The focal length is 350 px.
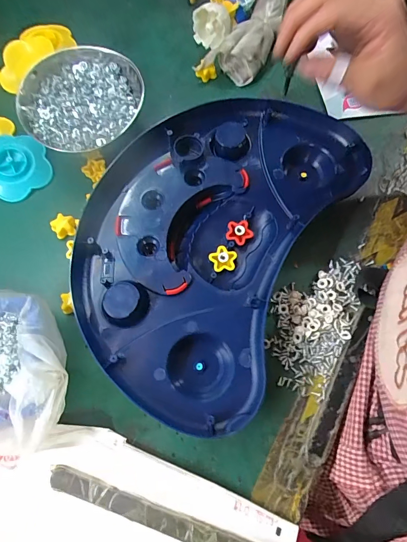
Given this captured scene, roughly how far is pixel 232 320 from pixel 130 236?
0.126 metres

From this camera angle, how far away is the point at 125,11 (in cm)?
49.0

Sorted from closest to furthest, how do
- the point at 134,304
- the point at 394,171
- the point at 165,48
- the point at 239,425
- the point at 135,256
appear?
1. the point at 239,425
2. the point at 134,304
3. the point at 135,256
4. the point at 394,171
5. the point at 165,48

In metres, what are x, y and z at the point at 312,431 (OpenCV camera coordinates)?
(0.098, 0.144, 0.310)

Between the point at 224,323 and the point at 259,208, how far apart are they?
12.3cm

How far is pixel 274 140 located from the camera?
39.8cm

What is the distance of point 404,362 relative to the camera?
0.235m

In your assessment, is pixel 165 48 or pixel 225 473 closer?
pixel 225 473

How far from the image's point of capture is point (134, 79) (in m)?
0.389

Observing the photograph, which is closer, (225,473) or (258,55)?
(225,473)

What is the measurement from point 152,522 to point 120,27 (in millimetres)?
587

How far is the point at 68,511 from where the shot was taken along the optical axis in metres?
0.286

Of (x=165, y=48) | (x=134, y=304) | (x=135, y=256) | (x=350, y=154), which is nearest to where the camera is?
(x=134, y=304)

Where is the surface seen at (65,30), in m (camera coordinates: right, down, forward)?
(-0.176, -0.306, 0.442)

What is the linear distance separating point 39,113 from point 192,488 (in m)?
0.392

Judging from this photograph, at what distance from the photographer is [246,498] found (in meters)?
0.288

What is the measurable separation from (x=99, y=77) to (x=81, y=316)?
0.263 m

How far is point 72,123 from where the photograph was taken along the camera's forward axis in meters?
0.364

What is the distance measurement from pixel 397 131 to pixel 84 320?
424mm

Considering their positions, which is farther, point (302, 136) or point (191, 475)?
point (302, 136)

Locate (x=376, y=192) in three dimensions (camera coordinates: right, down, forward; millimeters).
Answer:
(200, -90, 402)

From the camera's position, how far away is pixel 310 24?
24.6 cm

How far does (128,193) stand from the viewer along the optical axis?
1.154 feet
